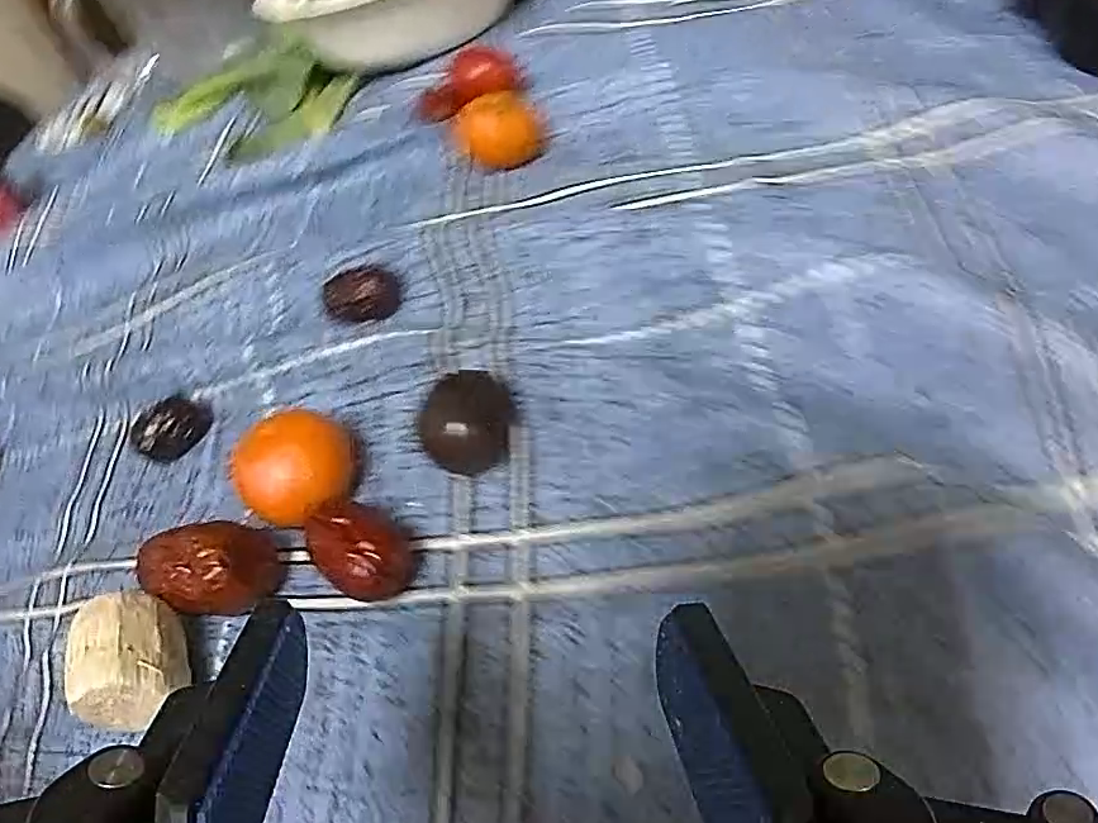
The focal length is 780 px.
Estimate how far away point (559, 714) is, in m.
0.156
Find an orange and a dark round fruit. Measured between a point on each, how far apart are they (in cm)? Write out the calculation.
Orange: pixel (295, 462), depth ≈ 20.3 cm
Dark round fruit: pixel (464, 423), depth ≈ 19.6 cm
Gap across the image ≈ 4.6 cm
Depth gap = 20.3 - 19.6 = 0.7 cm
Distance = sqrt(gap across the image^2 + depth gap^2) = sqrt(4.6^2 + 0.7^2) = 4.7 cm
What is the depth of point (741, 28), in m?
0.301
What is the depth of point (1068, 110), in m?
0.203
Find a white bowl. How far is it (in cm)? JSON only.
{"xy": [408, 23], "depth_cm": 35.0}
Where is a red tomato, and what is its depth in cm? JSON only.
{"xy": [478, 69], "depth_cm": 31.3}
